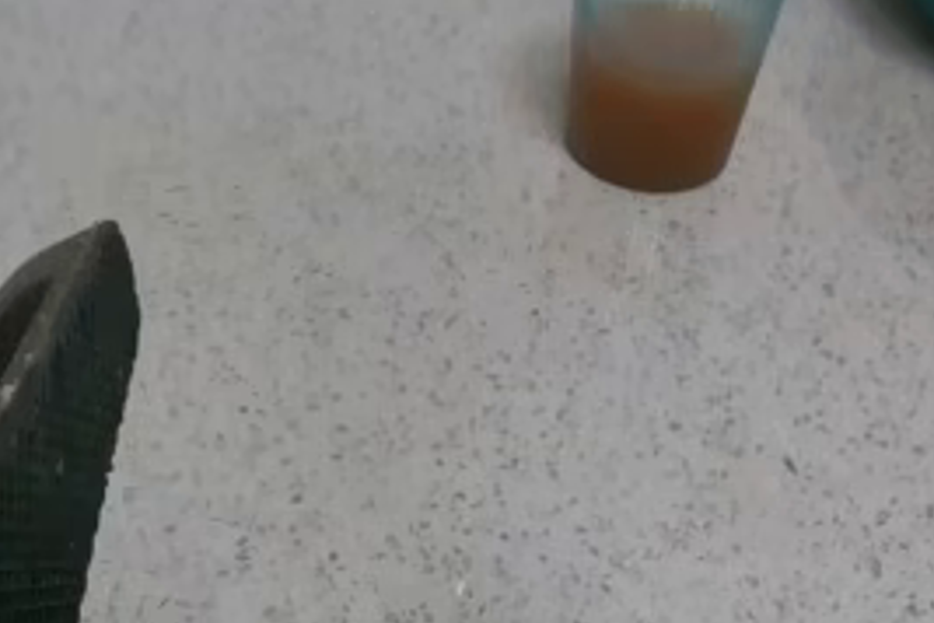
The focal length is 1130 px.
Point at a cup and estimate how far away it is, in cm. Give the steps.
Position in the image: (652, 92)
Endpoints: (576, 21), (771, 31)
Apparent size = sqrt((771 - 576)^2 + (31 - 21)^2) = 195 px
Actual size: about 7.2 cm
Depth = focal length * actual size / apparent size = 1130 * 7.2 / 195 = 41.7 cm
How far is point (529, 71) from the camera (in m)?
0.528
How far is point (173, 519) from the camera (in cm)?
33.1
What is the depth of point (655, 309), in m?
0.410
